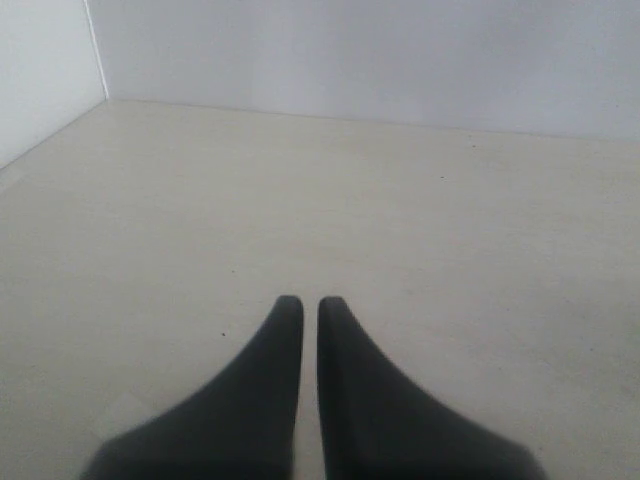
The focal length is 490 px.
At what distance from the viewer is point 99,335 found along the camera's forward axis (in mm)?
348

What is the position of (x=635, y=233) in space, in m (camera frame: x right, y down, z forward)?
(0.295, 0.015, 0.463)

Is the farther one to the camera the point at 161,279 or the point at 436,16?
the point at 436,16

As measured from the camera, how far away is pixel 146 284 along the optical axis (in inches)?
15.42

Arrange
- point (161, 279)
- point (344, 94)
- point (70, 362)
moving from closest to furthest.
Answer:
point (70, 362)
point (161, 279)
point (344, 94)

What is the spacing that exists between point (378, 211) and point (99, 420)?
29.7cm

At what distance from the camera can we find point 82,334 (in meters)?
0.348

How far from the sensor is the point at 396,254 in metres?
0.429

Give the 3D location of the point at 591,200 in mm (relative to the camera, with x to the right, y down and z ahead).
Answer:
(281, -18, 511)

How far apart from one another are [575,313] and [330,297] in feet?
0.607

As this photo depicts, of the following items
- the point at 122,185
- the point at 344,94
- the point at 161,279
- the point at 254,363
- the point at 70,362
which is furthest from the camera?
the point at 344,94

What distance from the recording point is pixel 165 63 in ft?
2.174

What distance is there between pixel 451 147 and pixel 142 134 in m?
0.386

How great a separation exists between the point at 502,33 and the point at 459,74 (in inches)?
2.51

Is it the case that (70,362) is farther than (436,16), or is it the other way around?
(436,16)

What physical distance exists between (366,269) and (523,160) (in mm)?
286

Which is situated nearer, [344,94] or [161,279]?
[161,279]

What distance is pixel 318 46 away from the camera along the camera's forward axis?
2.004 ft

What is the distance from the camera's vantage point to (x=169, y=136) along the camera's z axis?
61.9 cm

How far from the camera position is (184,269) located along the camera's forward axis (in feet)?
1.337

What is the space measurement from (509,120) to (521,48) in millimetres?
91

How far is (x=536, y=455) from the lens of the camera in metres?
0.280

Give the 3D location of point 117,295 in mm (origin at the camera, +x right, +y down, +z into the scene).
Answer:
(-154, 60, 382)
